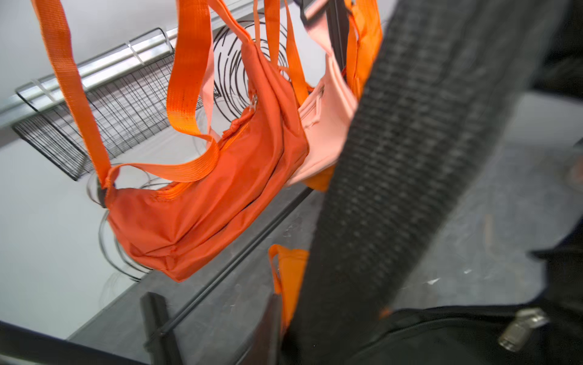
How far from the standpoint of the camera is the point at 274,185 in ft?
0.715

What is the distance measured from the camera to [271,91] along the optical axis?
203 millimetres

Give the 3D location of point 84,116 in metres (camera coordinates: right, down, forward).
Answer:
(-0.188, -0.059, 0.186)

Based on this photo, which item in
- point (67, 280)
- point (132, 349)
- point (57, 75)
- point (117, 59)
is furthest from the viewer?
point (67, 280)

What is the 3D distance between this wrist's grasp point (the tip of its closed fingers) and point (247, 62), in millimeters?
207

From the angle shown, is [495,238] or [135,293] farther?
[135,293]

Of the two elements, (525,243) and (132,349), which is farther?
(132,349)

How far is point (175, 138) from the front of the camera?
1.767 ft

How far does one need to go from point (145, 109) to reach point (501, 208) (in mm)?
760

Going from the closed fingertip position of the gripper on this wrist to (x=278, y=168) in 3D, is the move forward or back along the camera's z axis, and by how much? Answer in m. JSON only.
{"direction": "forward", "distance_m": 0.124}

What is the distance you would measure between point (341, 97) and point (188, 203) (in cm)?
24.6

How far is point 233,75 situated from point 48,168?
45.1 cm

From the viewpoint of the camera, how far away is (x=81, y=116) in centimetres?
18.3

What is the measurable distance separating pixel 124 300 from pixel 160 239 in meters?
0.457

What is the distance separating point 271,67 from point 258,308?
0.393 meters

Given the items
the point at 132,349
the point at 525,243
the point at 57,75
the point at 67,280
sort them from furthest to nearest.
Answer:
the point at 67,280 > the point at 132,349 > the point at 525,243 > the point at 57,75

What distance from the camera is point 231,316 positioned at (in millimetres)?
407

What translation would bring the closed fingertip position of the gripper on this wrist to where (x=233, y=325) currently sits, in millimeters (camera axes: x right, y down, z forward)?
(-109, 204, 299)

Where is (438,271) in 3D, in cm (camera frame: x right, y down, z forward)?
(25.1, 13.6, 34.2)

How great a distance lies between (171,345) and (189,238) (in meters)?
0.277

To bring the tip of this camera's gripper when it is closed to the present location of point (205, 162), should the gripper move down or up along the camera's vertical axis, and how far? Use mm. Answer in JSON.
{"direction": "up", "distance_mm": 76}

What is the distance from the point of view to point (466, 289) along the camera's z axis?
315mm

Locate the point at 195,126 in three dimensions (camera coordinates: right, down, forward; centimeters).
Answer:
(-13.6, -8.0, 29.5)

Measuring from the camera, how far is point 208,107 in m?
0.291

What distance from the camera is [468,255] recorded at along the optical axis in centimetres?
34.5

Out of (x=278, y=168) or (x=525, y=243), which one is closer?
(x=278, y=168)

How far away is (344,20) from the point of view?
0.997 feet
